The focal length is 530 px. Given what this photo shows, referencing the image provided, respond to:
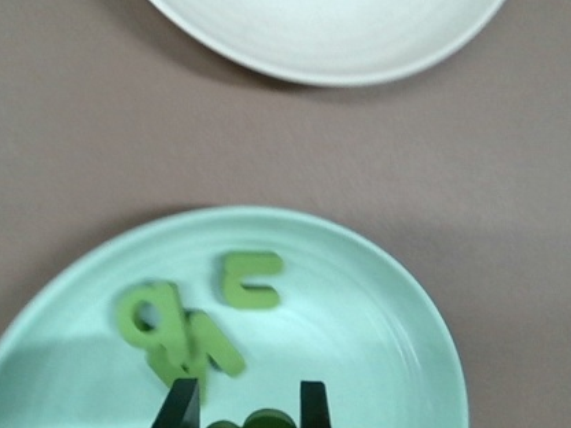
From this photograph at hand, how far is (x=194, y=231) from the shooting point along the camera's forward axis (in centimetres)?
19.6

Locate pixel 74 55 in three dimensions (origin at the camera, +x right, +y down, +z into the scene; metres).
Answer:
(-0.079, -0.060, 0.200)

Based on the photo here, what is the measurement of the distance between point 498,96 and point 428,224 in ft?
0.234

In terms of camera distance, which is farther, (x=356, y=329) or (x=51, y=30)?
(x=356, y=329)

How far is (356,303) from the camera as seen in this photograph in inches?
8.88

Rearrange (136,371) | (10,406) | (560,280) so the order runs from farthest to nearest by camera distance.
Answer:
(560,280) > (136,371) > (10,406)

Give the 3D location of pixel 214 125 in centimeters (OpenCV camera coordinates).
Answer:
(-2.9, -3.6, 21.7)

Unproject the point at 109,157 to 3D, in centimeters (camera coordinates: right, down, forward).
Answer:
(-6.8, -2.2, 20.6)

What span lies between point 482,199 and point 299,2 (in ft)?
0.411

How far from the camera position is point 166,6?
7.34 inches

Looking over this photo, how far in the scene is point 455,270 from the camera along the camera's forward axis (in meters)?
0.254

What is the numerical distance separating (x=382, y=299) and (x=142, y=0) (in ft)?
0.505

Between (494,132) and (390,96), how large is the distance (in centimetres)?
5.8

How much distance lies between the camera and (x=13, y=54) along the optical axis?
0.194 metres

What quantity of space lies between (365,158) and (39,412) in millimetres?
166

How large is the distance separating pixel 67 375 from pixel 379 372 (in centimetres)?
12.9

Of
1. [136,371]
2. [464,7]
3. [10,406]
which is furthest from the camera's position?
[464,7]

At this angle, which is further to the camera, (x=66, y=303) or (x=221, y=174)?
(x=221, y=174)

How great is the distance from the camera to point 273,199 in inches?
8.91

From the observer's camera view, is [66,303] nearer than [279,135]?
Yes

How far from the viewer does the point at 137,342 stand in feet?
0.656

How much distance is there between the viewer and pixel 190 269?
8.15 inches

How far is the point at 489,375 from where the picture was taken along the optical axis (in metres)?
0.263
